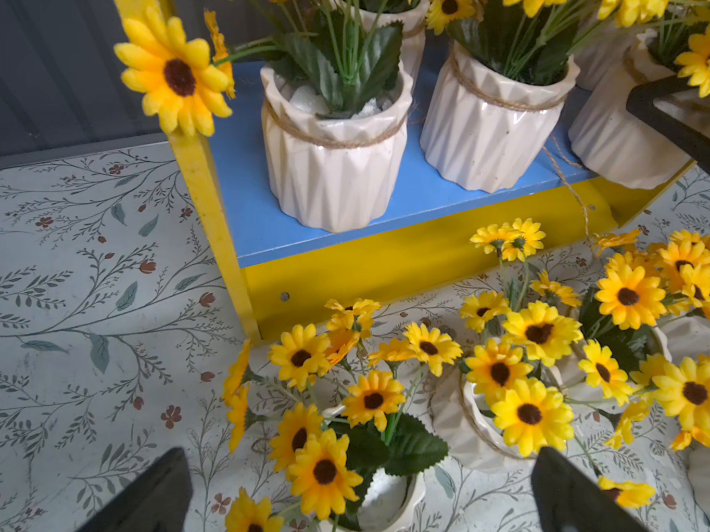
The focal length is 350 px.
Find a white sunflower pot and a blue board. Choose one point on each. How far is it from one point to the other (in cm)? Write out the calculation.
White sunflower pot: pixel (493, 117), depth ≈ 22.9 cm
Blue board: pixel (267, 234), depth ≈ 23.1 cm
Offset across the image ≈ 16.4 cm
Depth offset = 23.1 - 22.9 = 0.2 cm
Total distance = √(offset across the image² + depth offset²) = √(16.4² + 0.2²) = 16.4 cm
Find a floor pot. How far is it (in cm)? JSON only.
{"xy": [461, 425], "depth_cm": 26.9}
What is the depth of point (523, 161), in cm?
25.9
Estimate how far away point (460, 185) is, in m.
0.276
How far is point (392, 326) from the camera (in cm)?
36.6
